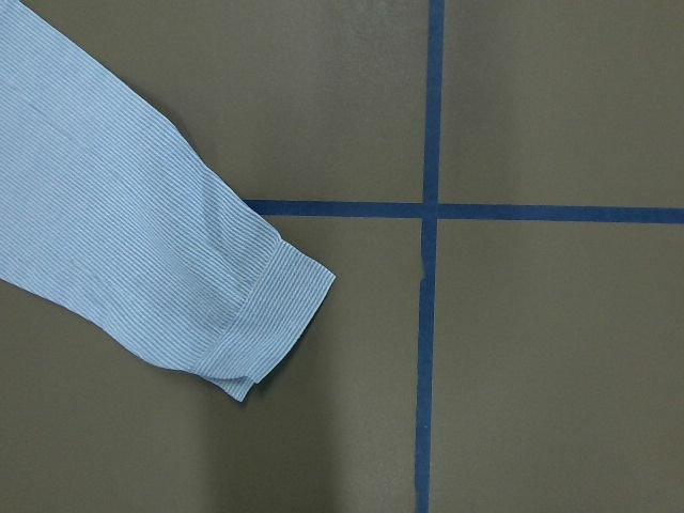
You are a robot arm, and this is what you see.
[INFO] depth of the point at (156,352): 318mm.
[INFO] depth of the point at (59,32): 335mm.
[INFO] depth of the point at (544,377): 320mm.
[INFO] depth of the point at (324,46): 326mm.
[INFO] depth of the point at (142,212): 330mm.
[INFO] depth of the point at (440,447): 324mm.
